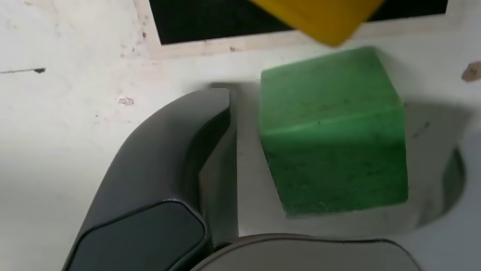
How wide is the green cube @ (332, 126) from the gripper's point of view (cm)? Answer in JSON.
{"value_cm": 3.9}
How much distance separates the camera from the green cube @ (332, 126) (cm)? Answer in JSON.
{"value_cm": 10.1}
